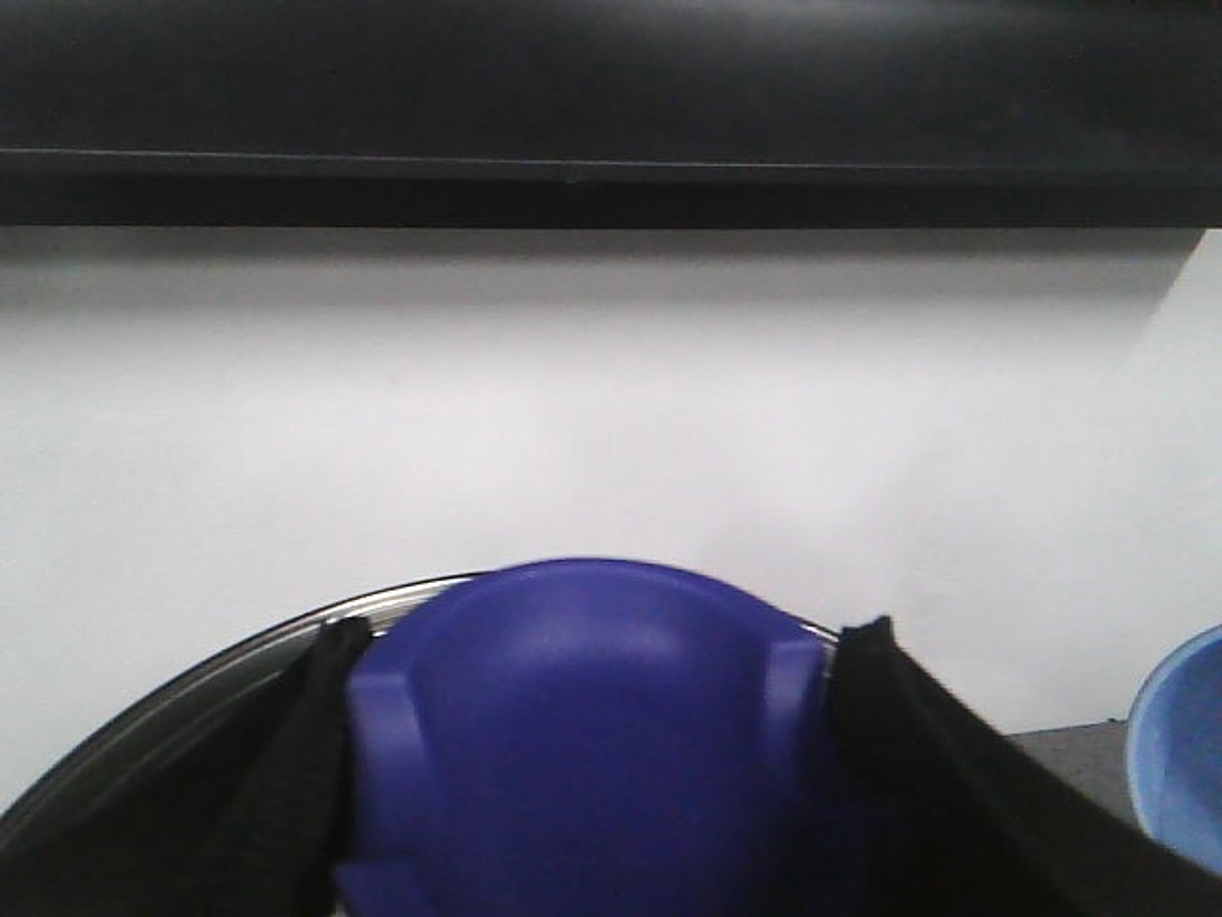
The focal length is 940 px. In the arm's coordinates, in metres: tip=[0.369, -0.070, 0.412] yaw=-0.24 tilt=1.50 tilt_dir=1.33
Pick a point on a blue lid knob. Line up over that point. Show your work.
Blue lid knob: pixel (590, 767)
Going straight down, the gripper lands at: (608, 688)
Offset right in the picture ≈ -0.002 m
Offset up in the picture ≈ -0.011 m
Picture right, in the arm's axes = (cos(yaw), sin(yaw)) = (cos(-0.24), sin(-0.24)) = (0.971, -0.238)
Picture up, in the arm's axes = (-sin(yaw), cos(yaw)) = (0.238, 0.971)
Move = offset right · picture right + offset up · picture up = -0.002 · (0.971, -0.238) + (-0.011) · (0.238, 0.971) = (-0.005, -0.010) m
Target = tip + move = (0.369, -0.070) + (-0.005, -0.010) = (0.364, -0.080) m
Distance to move = √((-0.005)² + (-0.010)²) = 0.011 m
Lined up already (within 0.02 m)? 0.011 < 0.02, so yes
